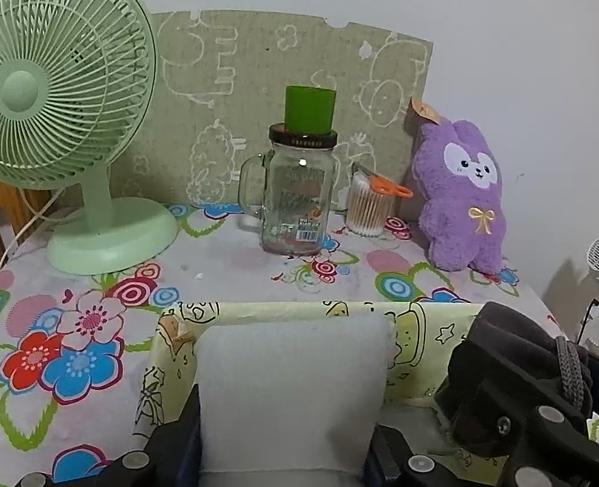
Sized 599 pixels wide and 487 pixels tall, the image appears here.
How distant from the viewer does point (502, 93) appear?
0.460 meters

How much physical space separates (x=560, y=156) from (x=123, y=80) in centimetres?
68.5

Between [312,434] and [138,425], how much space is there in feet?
0.229

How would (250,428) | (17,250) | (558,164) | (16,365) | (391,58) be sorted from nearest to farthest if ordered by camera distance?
(250,428), (16,365), (17,250), (391,58), (558,164)

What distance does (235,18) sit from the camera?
38.9 cm

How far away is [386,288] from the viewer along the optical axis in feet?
1.218

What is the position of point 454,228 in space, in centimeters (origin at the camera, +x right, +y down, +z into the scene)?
(19.1, -2.4, 40.9)

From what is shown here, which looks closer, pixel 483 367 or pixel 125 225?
pixel 483 367

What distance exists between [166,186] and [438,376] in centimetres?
43.9

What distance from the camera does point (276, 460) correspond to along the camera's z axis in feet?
0.243

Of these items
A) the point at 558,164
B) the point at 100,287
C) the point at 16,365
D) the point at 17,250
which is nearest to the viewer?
the point at 16,365

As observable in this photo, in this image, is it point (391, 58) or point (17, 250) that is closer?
point (17, 250)

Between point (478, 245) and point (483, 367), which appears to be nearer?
point (483, 367)

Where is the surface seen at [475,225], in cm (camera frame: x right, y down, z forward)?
(22.1, -2.9, 40.5)

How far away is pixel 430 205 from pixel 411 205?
67mm

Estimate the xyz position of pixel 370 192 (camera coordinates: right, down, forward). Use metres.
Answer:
(0.090, -0.066, 0.442)

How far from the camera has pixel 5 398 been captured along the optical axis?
0.602ft

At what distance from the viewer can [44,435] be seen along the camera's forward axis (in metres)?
0.170

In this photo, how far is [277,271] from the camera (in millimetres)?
377

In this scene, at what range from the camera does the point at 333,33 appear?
0.412 meters

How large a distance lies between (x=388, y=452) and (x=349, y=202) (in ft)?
1.370

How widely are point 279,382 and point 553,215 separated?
722 mm

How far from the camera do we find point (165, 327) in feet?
0.491
